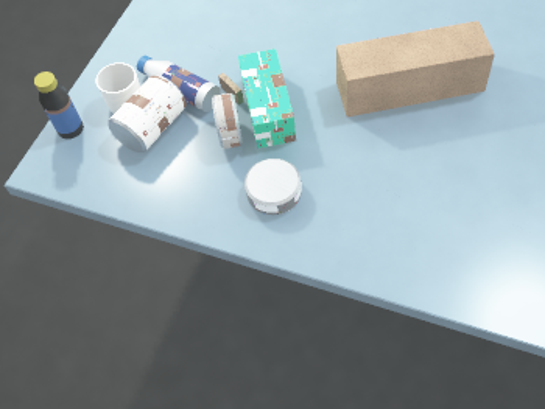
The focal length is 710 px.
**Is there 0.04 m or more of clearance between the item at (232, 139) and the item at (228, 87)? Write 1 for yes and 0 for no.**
0

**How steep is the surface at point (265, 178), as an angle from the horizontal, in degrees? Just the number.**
0

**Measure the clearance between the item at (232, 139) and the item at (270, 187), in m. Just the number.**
0.04

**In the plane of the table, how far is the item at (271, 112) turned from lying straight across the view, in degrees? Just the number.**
79

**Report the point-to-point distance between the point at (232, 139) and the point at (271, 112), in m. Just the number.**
0.07

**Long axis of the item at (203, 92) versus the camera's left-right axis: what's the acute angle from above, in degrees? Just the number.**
35

